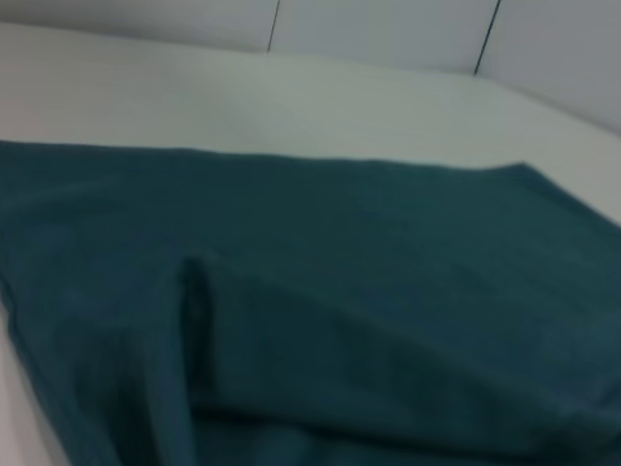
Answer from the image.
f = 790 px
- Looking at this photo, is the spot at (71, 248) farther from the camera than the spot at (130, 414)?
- yes
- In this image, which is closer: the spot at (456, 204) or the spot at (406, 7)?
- the spot at (456, 204)
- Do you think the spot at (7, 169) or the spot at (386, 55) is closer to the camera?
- the spot at (7, 169)
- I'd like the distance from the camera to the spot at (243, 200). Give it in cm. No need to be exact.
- ~55 centimetres
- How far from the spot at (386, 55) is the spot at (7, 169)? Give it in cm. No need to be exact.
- ~77 centimetres
